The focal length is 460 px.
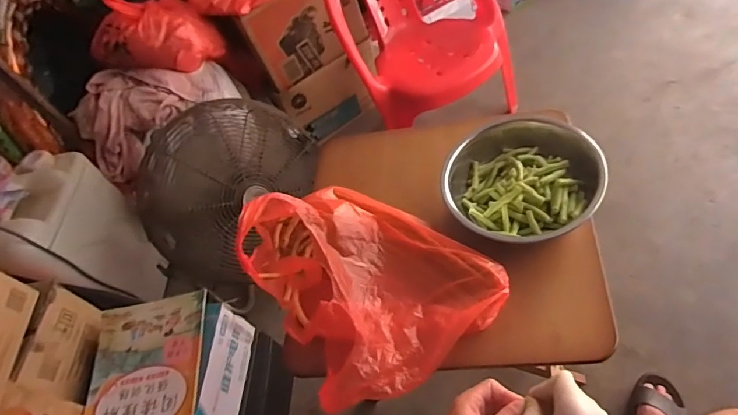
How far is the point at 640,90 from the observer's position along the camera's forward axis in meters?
1.48

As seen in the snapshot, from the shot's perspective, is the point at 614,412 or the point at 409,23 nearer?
the point at 614,412

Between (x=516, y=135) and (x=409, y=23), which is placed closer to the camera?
(x=516, y=135)

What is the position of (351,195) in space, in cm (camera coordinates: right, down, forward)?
(-2.3, -1.6, 73.8)

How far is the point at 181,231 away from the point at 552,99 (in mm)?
1241

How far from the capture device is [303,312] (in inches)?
28.57

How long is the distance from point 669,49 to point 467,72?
2.755 ft

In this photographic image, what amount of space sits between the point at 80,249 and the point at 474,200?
0.97 meters

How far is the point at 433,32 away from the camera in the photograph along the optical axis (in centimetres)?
146.6

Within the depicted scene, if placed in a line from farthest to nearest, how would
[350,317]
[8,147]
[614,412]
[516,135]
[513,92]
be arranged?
1. [513,92]
2. [8,147]
3. [614,412]
4. [516,135]
5. [350,317]

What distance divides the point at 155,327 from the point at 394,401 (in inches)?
21.19

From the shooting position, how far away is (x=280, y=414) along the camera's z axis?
3.471ft

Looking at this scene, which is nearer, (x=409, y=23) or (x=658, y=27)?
(x=409, y=23)

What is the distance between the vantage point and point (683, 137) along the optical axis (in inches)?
51.62

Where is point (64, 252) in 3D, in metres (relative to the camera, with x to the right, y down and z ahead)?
(-0.679, 0.108, 1.139)

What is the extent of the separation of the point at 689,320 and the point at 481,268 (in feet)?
2.47

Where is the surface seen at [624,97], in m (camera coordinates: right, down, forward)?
(0.858, -0.366, 1.477)

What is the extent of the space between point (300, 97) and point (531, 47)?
901 mm

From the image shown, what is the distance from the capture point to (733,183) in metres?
1.17

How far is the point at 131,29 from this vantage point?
1315 mm

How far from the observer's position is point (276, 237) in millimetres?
715

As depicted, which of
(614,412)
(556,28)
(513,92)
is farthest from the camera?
(556,28)

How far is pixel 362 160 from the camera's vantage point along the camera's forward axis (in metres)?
0.91
